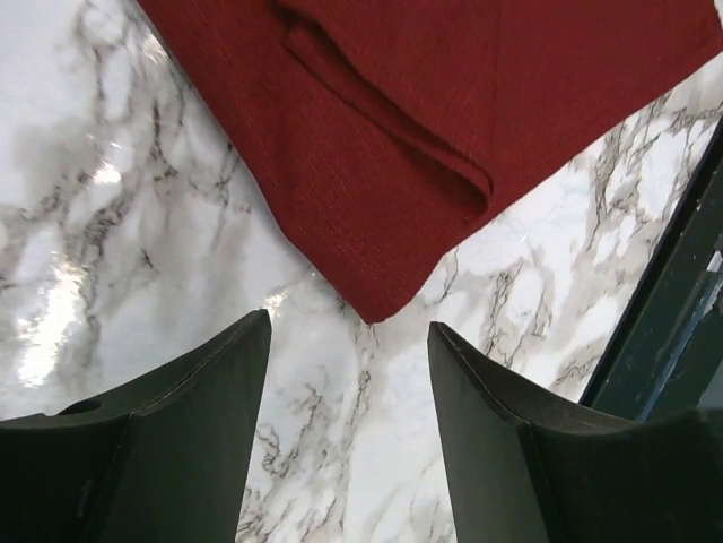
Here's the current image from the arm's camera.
Operator: Is the dark red napkin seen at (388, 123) positioned to the left or right of the gripper in this frame? Tell me briefly.
Robot: right
Operator: For this image, determine the depth of the dark red napkin. Answer in a sentence.
Robot: It's roughly 7.3 inches from the lens.
